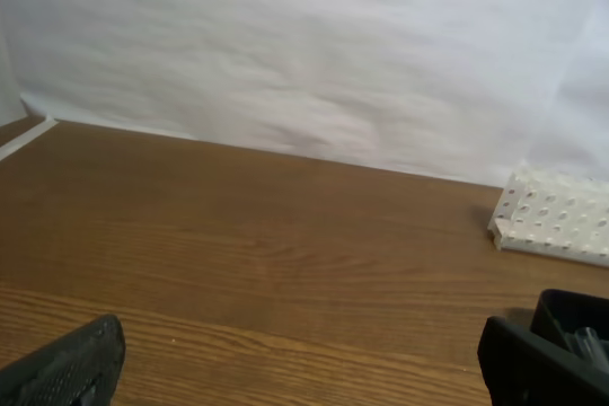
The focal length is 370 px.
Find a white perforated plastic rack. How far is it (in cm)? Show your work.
Location: (585, 220)
Endpoints: (573, 260), (588, 180)
Span in pixels = √((588 − 573)² + (260 − 180)²) = 81 px
Actual span ≈ 10.0 cm
Depth = focal length × actual span / span in pixels = 370 × 10.0 / 81 = 45.7 cm
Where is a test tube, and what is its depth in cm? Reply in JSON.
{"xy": [593, 354], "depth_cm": 31.1}
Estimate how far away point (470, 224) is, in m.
0.50
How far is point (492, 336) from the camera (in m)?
0.09
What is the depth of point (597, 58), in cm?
51.0
